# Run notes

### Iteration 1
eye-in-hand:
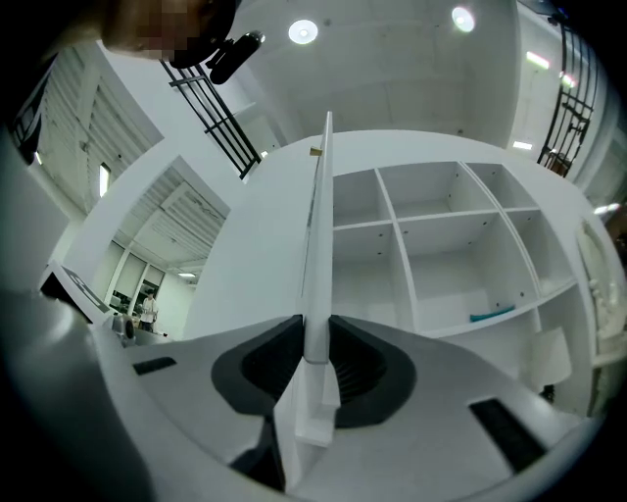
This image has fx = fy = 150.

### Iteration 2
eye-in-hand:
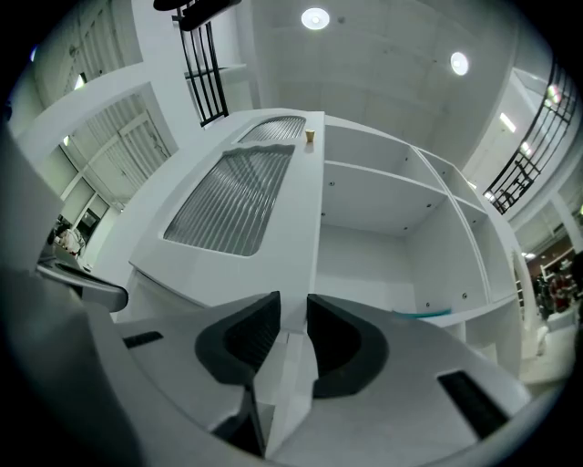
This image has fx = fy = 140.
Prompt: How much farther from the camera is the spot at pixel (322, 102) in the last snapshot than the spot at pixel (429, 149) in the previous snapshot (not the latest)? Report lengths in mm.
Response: 2191 mm

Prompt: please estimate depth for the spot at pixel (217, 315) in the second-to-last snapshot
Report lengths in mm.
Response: Approximately 804 mm

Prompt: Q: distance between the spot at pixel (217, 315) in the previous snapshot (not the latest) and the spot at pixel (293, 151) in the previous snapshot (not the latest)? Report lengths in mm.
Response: Approximately 2081 mm

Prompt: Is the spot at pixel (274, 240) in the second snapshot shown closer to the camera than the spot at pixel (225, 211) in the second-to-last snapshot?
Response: Yep

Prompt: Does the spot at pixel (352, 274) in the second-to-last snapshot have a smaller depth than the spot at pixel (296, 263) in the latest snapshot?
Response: Nope

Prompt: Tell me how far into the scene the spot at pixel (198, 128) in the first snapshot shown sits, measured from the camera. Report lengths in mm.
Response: Approximately 1091 mm

